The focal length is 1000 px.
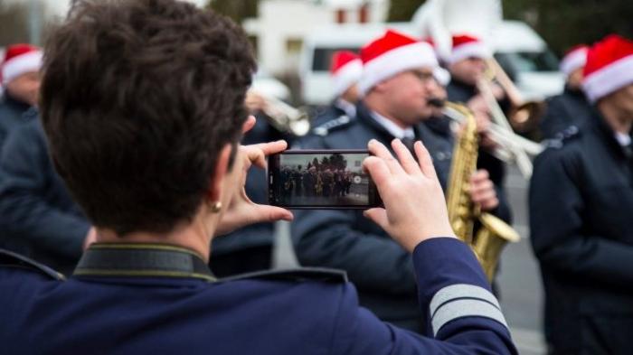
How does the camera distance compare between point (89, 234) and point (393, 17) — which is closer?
point (89, 234)

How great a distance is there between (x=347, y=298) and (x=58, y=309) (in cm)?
42

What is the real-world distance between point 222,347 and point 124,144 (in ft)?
1.03

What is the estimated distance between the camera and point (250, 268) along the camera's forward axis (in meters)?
5.02

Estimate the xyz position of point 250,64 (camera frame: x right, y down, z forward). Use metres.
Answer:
(-0.10, -0.17, 1.54)

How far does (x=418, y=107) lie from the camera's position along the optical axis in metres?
4.09

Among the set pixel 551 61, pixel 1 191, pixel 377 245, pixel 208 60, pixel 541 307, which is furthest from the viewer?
pixel 551 61

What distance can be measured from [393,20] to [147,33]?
92.3 feet

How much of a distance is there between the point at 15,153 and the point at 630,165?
265 cm

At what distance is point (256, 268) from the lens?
506 centimetres

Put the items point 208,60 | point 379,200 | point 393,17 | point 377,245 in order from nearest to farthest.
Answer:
point 208,60 → point 379,200 → point 377,245 → point 393,17

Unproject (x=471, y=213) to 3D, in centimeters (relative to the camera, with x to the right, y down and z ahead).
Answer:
(58, 13, 373)

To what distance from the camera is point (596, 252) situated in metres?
3.80

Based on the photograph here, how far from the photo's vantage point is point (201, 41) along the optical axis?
4.80ft

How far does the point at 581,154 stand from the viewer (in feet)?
12.8

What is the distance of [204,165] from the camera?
1451 millimetres

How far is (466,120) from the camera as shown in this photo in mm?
4402

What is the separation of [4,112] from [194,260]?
16.3ft

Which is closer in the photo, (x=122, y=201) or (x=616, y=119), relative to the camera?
(x=122, y=201)

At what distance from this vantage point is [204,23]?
1507 millimetres

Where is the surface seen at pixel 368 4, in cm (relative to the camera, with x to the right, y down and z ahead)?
(206, -688, 3975)

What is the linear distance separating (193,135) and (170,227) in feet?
0.50

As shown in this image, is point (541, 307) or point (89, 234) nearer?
point (89, 234)
